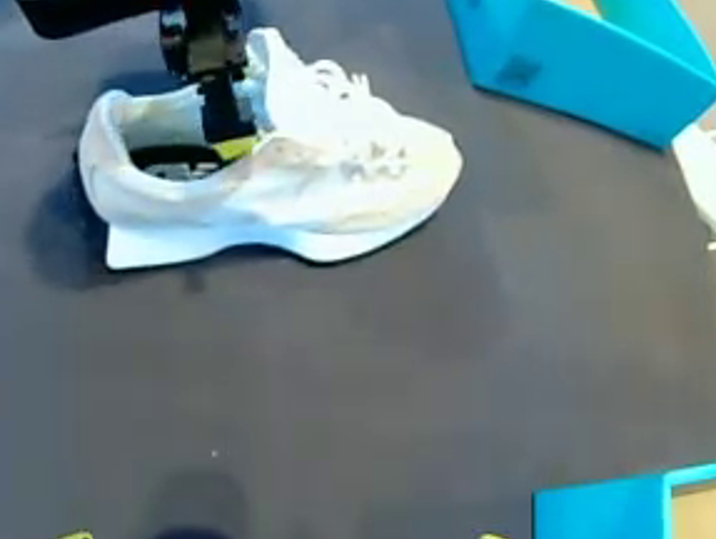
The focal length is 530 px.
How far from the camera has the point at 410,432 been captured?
1.193 ft

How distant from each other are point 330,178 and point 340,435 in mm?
173

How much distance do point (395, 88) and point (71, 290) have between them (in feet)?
1.161

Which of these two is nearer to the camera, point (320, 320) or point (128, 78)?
point (320, 320)

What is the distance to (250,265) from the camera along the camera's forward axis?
0.384 m

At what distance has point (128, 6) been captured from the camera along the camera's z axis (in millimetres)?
197

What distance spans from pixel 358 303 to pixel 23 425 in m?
0.258

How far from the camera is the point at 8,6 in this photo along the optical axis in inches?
17.50

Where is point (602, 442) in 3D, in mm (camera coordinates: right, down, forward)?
(219, 141, 408)

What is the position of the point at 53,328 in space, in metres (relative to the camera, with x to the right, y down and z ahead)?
(-0.212, 0.036, 0.323)

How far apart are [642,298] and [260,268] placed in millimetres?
384

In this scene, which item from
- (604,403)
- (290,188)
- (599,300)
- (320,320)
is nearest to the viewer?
(290,188)

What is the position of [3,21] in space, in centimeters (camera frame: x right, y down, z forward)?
(-36.6, -29.3, 43.3)

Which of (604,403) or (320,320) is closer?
(320,320)

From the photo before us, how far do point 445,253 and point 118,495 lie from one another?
0.312 metres

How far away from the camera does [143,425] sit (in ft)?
1.032

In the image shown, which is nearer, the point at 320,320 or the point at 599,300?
the point at 320,320

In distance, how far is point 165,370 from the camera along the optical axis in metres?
0.334

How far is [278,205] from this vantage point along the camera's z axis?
335 mm

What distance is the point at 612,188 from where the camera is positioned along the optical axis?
0.544m

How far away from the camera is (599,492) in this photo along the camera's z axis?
0.301m

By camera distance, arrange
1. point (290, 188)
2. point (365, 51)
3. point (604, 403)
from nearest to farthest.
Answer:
point (290, 188), point (604, 403), point (365, 51)

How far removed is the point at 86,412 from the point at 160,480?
6.9 centimetres
